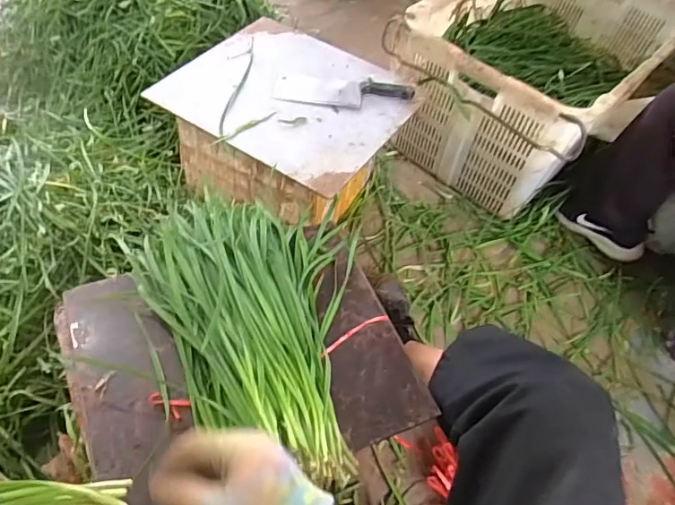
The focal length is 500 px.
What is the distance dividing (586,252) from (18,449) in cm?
122.6

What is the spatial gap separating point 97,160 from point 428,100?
79.2 cm

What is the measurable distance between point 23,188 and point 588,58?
1.344 m

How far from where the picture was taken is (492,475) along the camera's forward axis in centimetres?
51.5

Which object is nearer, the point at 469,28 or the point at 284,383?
the point at 284,383

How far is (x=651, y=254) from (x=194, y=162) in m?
1.013

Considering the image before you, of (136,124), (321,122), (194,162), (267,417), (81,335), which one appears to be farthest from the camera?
(136,124)

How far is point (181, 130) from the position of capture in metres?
1.035

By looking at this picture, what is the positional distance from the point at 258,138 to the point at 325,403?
531 mm

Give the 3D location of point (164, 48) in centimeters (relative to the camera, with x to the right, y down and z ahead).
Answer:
(-45.1, -52.7, 129.0)

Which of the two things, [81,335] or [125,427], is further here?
[81,335]

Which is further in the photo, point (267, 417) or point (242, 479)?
point (267, 417)

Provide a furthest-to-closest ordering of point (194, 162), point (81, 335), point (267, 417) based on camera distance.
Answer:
point (194, 162)
point (81, 335)
point (267, 417)

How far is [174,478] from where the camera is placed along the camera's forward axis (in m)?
0.371

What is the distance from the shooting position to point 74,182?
3.552 feet

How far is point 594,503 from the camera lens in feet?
1.519

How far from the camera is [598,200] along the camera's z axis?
110.6 centimetres

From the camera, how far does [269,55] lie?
1.102 m

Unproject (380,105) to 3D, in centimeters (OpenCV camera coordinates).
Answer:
(8.4, -29.4, 101.5)

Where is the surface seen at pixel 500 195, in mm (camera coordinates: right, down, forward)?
(376, -130, 1177)

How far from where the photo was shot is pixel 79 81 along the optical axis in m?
1.299

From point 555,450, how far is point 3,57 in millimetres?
1605

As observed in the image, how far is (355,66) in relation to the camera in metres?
1.100
